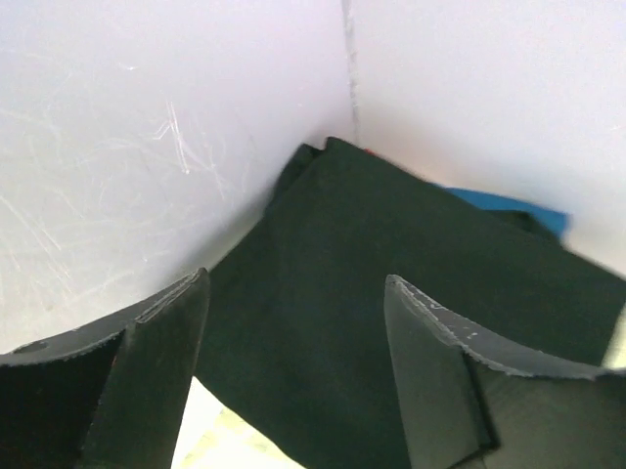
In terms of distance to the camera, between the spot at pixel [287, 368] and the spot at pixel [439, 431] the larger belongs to the spot at pixel [287, 368].
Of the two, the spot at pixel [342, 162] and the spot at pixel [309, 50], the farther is the spot at pixel [342, 162].
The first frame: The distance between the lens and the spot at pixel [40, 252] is 187 mm.
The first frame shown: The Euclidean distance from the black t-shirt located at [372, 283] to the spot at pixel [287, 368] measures 86 mm.
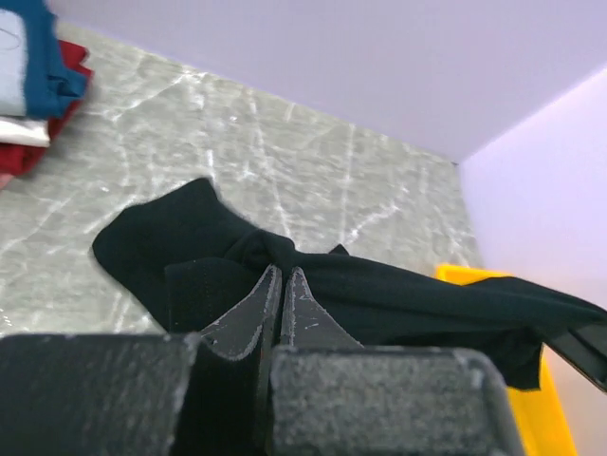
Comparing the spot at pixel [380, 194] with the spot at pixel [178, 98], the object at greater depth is the spot at pixel [380, 194].
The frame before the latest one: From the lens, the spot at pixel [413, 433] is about 108 mm away.
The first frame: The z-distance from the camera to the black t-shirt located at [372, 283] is 283 mm.
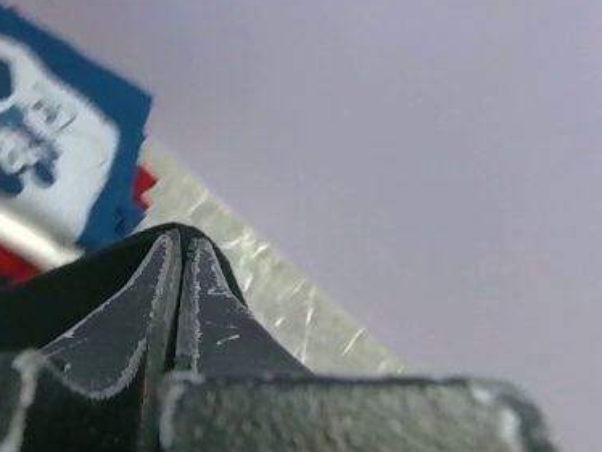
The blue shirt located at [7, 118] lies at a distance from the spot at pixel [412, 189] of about 434 mm.
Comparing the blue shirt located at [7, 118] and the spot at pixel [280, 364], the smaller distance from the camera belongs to the spot at pixel [280, 364].
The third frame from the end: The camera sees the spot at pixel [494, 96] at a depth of 254 mm.
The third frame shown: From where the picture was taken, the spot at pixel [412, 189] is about 723 mm away.
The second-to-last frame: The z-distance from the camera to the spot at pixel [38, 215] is 431 mm.
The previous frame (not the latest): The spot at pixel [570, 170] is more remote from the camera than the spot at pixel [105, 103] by 218 mm.
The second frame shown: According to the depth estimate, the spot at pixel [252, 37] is 612 mm from the camera.
